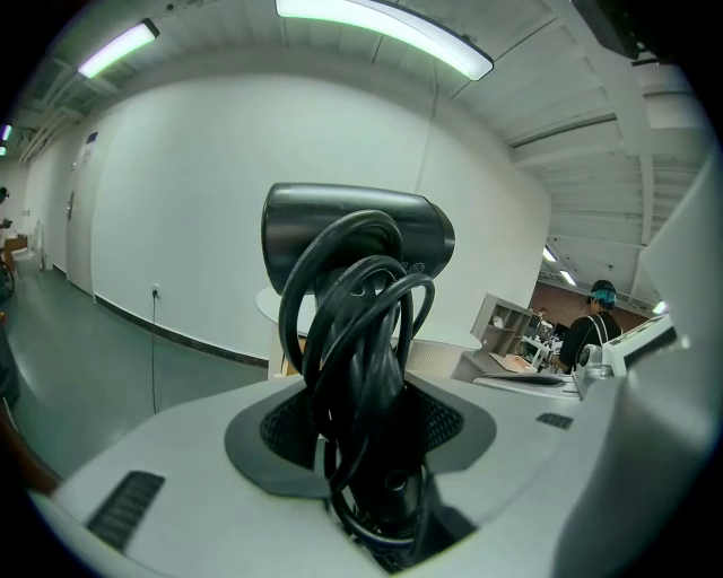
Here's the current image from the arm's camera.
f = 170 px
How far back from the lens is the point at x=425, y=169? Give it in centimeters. 106.2 centimeters
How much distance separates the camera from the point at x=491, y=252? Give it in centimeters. 136.7 centimeters
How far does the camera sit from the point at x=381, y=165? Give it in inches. 39.4 inches
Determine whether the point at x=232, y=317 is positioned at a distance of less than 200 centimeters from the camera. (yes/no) yes
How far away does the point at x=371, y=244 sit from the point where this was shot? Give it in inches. 3.8 inches
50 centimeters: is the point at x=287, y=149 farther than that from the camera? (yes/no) yes
